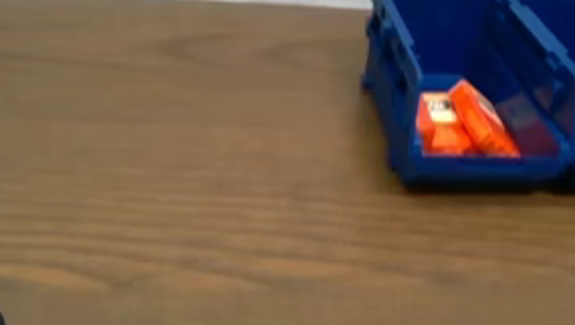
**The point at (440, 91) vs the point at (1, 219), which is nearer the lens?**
point at (1, 219)

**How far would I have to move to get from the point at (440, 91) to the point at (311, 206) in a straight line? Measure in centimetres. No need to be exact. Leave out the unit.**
17

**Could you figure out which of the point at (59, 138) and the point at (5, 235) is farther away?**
point at (59, 138)

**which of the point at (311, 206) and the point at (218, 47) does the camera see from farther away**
point at (218, 47)

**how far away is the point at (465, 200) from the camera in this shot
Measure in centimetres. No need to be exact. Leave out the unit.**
40

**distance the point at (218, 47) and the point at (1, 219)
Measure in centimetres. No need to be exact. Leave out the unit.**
24

